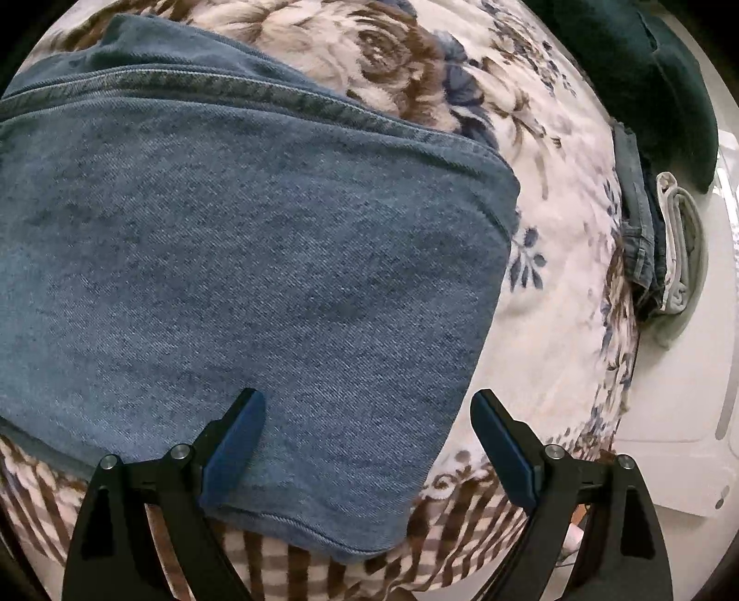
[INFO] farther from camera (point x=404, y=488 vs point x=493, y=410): Point x=404, y=488
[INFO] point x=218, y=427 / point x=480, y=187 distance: 0.137 m
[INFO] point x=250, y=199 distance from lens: 0.091 m
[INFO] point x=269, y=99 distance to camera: 0.084 m
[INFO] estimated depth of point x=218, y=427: 0.077 m
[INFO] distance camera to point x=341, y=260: 0.100 m
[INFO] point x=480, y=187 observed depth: 0.109 m
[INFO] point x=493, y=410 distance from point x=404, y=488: 0.056 m
